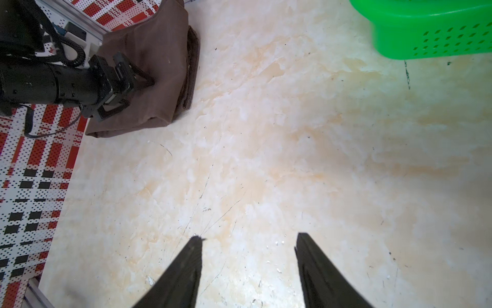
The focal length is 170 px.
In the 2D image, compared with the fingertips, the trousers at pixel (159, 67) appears higher.
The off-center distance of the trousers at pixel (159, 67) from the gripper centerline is 19 centimeters to the left.
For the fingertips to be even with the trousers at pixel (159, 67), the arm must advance 34 centimeters.
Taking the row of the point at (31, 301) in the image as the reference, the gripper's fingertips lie above it.
